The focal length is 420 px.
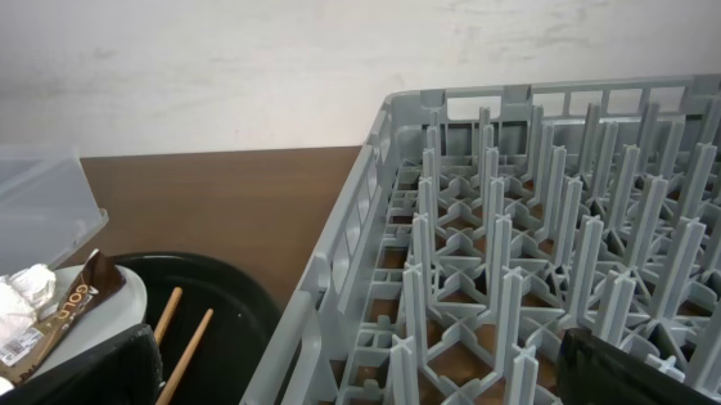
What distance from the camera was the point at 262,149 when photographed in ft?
2.222

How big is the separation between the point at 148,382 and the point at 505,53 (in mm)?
562

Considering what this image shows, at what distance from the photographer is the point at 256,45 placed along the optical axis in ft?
1.940

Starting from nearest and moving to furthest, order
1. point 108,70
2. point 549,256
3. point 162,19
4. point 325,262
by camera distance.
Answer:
point 325,262 < point 549,256 < point 162,19 < point 108,70

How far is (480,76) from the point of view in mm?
562

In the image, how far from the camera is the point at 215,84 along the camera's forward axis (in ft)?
2.071

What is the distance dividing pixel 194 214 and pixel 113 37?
0.327m

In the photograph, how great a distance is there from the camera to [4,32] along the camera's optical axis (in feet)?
2.115

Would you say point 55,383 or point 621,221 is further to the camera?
point 621,221

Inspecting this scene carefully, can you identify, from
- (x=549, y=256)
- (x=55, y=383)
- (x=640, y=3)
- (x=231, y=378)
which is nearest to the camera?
(x=55, y=383)

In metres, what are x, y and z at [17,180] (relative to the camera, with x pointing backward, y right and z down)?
(-0.401, -0.337, -0.022)

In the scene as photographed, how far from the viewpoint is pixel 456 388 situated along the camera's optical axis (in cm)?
24.8

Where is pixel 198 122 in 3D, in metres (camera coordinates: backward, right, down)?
(-0.670, -0.263, -0.130)

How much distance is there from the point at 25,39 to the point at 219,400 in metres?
0.689

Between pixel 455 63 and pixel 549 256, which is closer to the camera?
pixel 549 256

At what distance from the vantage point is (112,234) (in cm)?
50.1

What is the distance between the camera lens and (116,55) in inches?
24.94

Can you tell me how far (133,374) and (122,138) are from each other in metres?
0.738

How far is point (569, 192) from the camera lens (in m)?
0.307

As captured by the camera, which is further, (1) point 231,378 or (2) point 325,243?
(1) point 231,378

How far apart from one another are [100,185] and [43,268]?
0.312m

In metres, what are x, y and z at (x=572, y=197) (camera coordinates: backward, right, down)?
(-0.310, 0.157, -0.004)

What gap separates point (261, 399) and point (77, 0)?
68.5 cm
